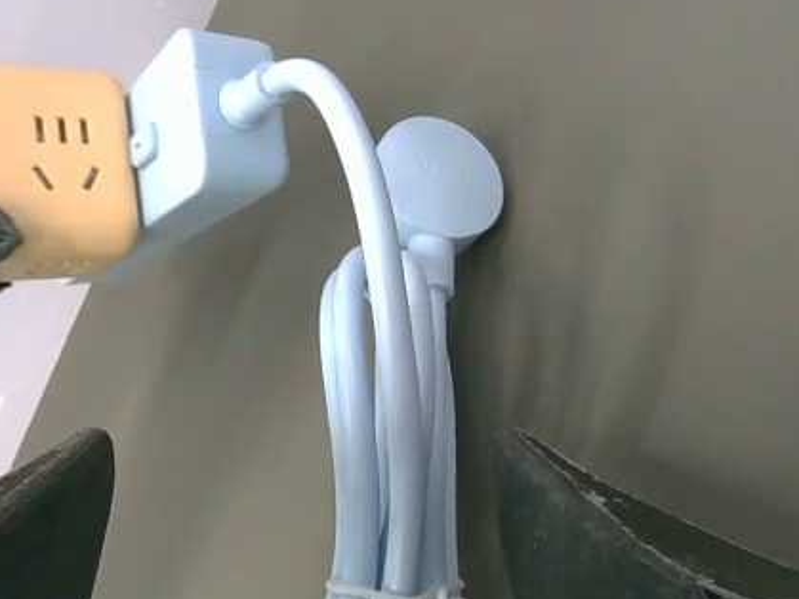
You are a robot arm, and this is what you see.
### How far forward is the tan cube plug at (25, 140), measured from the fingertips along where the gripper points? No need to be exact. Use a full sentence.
Counting only the direction the gripper points, the tan cube plug at (25, 140) is ahead of the jaw tips by 0.10 m.

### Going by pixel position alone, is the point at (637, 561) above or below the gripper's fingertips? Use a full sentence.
The point at (637, 561) appears below the gripper's fingertips in the picture.

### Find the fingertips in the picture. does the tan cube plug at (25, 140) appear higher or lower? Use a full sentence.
The tan cube plug at (25, 140) is higher in the picture.

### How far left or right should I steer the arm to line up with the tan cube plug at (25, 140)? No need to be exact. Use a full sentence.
The lateral offset of the tan cube plug at (25, 140) from the gripper fingertips is 0.08 m to the left.

